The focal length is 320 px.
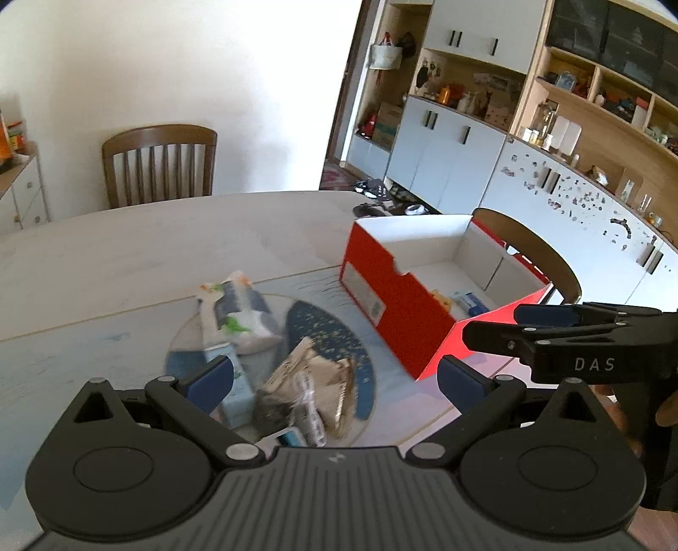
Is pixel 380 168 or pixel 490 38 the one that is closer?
pixel 490 38

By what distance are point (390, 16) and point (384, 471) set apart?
137.54 inches

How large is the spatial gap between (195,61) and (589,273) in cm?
225.9

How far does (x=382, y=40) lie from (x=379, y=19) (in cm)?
24.4

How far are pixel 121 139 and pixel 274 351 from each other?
1018mm

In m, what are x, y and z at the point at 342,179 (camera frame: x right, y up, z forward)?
(0.062, 0.989, 2.971)

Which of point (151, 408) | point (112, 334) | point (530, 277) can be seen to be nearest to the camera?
point (151, 408)

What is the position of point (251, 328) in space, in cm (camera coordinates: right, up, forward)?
(-9.2, -5.1, 33.8)

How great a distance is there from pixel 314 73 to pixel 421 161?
1.507m

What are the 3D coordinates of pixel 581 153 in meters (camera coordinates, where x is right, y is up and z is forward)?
(1.655, 0.869, 1.529)

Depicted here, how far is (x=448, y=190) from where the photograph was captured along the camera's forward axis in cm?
227.3

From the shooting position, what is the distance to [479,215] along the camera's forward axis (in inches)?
36.84

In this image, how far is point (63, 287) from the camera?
0.345m

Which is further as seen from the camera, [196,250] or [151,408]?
[196,250]

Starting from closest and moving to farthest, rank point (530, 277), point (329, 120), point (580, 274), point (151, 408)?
point (151, 408) < point (530, 277) < point (329, 120) < point (580, 274)

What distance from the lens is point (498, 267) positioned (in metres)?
0.530

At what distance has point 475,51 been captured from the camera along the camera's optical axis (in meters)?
1.681

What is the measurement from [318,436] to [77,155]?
1258 mm

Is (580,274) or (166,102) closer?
(166,102)

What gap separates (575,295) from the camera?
68.9cm

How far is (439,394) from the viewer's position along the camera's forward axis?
36.5 cm

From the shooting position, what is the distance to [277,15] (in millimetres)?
882

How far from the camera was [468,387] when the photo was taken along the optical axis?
102 millimetres
